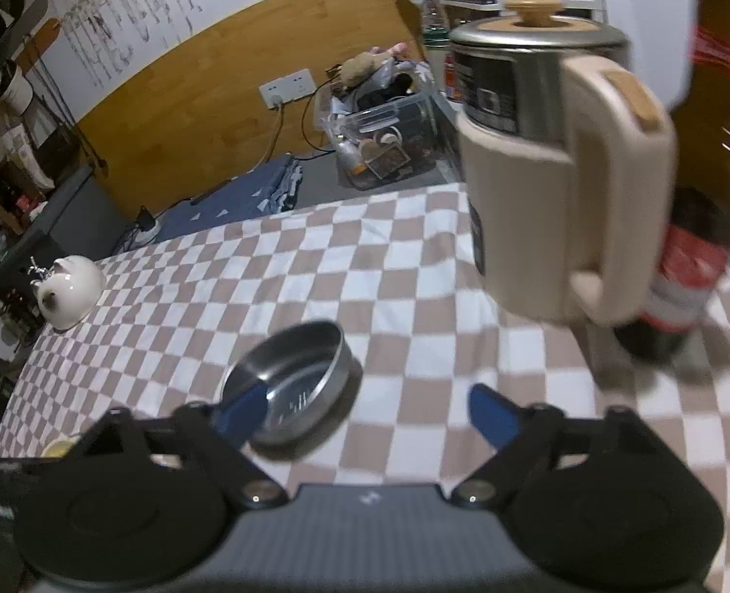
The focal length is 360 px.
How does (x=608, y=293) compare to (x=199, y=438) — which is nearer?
(x=199, y=438)

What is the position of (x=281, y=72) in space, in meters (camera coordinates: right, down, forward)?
(-0.250, -0.668, 0.909)

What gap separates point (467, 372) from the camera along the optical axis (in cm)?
23.0

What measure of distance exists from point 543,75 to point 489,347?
6.78 inches

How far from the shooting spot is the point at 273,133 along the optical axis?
3.472 feet

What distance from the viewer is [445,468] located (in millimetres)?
194

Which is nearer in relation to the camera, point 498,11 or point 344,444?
point 344,444

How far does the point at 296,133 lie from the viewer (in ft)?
3.493

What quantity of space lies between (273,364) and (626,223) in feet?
0.785

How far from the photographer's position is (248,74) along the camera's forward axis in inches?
35.51

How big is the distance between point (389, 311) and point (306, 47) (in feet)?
3.093

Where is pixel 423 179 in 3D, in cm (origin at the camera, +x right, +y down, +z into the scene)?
(13.5, -27.1, 79.8)

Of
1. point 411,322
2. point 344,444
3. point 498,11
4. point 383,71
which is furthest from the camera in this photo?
point 383,71

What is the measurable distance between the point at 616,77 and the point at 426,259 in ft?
0.747

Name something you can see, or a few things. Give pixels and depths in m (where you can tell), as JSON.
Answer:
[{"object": "white ceramic pot", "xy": [70, 292], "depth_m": 0.478}, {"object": "bowl", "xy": [292, 387], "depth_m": 0.254}, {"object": "beige electric kettle", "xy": [554, 192], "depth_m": 0.161}, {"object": "brown beer bottle", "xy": [700, 217]}]

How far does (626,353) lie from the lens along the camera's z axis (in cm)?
19.4

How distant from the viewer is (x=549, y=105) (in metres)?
0.135

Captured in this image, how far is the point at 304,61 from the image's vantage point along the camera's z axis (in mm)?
887
